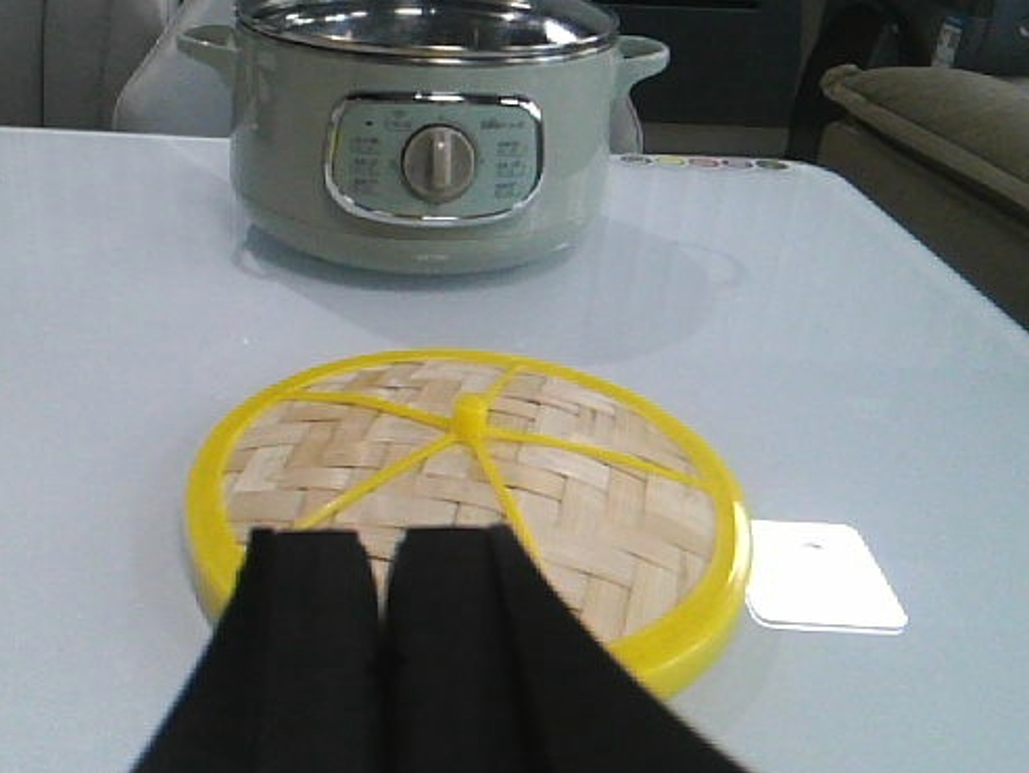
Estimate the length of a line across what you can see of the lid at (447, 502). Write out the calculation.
Physical size ~ 21.5 cm
Opposite edges: (196, 458), (751, 556)
Size in the image = sqrt((751 - 196)**2 + (556 - 458)**2) = 564 px
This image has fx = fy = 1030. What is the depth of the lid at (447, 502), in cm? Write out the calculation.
Depth = focal length * physical size / size in the image = 1030 * 21.5 / 564 = 39.3 cm
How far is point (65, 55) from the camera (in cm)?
149.6
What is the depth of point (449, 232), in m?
0.583
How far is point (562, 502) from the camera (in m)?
0.374
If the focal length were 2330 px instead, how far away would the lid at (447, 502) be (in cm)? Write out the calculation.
Depth = focal length * physical size / size in the image = 2330 * 21.5 / 564 = 88.8 cm
